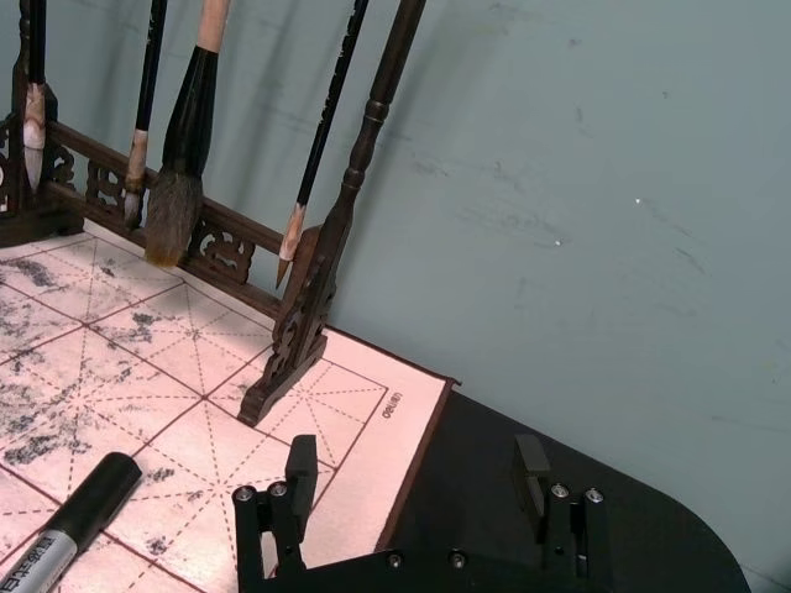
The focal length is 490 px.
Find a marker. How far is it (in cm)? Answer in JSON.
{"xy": [103, 493], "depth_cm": 22.4}
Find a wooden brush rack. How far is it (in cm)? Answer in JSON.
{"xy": [226, 240], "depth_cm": 33.3}
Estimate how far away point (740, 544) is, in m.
0.42
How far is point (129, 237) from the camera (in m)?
0.35
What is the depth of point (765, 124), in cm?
31.4
